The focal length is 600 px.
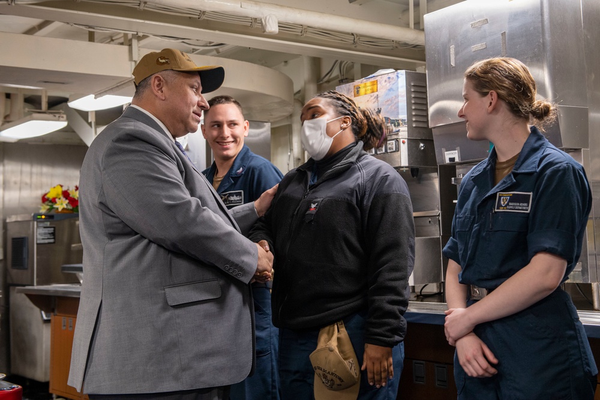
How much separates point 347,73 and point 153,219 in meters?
5.58

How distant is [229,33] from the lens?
495 cm

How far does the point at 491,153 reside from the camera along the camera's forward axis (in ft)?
5.96

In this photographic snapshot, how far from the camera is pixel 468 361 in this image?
1.68m

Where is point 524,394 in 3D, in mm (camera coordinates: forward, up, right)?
(1581, -512, 590)

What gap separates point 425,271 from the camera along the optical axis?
3693mm

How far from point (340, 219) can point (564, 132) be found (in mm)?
1452

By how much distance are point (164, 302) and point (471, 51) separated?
2.32m

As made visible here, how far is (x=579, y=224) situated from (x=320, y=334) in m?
0.87

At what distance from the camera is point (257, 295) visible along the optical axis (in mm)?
2727

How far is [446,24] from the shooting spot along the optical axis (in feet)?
11.2

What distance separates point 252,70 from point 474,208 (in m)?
4.58

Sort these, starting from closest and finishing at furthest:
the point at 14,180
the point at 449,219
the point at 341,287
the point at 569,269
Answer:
the point at 569,269
the point at 341,287
the point at 449,219
the point at 14,180

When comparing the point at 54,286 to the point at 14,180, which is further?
the point at 14,180

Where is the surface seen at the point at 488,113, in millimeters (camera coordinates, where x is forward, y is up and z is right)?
(1745, 252, 545)

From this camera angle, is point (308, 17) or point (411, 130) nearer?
point (411, 130)

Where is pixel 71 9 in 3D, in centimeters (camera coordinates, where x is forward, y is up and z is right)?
(428, 135, -163)

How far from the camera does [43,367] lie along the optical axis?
623cm

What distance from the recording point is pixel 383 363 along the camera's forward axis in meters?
1.91

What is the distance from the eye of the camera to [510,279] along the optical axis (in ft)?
5.21

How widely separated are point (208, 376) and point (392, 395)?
68 cm

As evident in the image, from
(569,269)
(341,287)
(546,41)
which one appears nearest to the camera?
(569,269)

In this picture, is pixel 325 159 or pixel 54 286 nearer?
pixel 325 159
